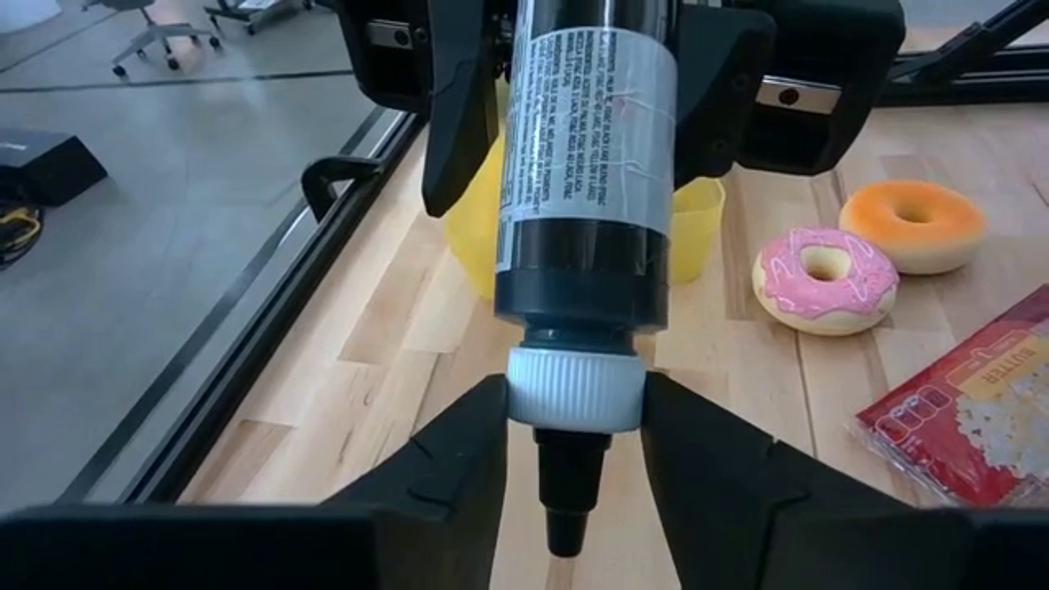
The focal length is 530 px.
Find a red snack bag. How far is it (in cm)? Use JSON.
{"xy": [959, 423], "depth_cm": 26.4}
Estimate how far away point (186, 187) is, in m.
2.44
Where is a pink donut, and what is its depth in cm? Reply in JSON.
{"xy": [825, 276], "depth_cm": 34.2}
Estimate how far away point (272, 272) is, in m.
1.91
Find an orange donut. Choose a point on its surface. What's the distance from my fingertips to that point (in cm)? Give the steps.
Where the fingertips would meet: pixel (578, 392), depth ~ 11.0 cm
Orange donut: pixel (912, 215), depth ~ 35.9 cm
Forward = object depth - fingertip depth = 35.9 - 11.0 = 24.9 cm
Right of the fingertips ~ 25.2 cm
Down from the fingertips ~ -7.7 cm
Total distance = sqrt(forward**2 + right**2 + down**2) = sqrt(24.9**2 + 25.2**2 + (-7.7)**2) = 36.3 cm
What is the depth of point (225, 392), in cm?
35.5
